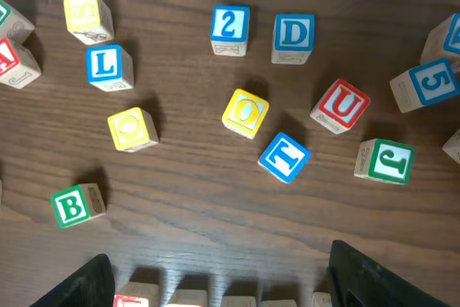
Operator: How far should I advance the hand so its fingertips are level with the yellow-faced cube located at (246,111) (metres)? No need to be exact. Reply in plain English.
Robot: The forward distance from the fingertips along the approach axis to the yellow-faced cube located at (246,111) is 0.16 metres.
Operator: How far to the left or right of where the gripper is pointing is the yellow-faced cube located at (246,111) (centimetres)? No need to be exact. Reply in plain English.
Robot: The lateral shift required before the jaws line up with the yellow-faced cube located at (246,111) is 3 centimetres to the right.
